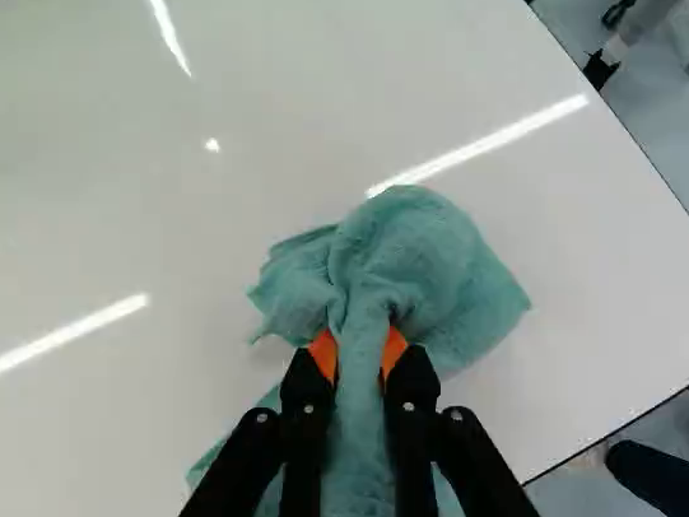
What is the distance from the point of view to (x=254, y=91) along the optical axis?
0.265 m

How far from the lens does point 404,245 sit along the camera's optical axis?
14.2 cm

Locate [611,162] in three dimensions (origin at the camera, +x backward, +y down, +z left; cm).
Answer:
(-23.1, -7.4, -20.5)

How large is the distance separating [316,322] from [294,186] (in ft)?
0.415

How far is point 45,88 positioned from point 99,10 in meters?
0.091

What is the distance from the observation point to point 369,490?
0.098 m

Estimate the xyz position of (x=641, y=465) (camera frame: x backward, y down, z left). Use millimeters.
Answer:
(-614, 474, -682)

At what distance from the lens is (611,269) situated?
20.7 cm

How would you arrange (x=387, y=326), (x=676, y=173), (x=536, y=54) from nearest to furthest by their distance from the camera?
(x=387, y=326) → (x=536, y=54) → (x=676, y=173)

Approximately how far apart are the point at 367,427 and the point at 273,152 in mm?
212

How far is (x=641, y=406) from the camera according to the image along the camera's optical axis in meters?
0.180

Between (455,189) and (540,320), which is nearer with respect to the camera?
(540,320)

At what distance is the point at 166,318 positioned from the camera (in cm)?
21.5

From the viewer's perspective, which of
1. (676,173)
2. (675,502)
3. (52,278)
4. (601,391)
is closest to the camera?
(601,391)

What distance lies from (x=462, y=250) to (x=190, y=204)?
0.657 feet

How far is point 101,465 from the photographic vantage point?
0.189 meters

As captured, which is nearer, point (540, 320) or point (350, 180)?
point (540, 320)

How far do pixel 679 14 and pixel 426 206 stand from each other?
207.2cm

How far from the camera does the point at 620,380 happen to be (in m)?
0.186

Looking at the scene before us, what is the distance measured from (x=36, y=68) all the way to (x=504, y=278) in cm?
42.3

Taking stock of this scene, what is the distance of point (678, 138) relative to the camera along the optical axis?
1118 millimetres

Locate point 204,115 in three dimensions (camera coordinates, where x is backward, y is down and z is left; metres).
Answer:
(-0.261, -0.115, 0.113)
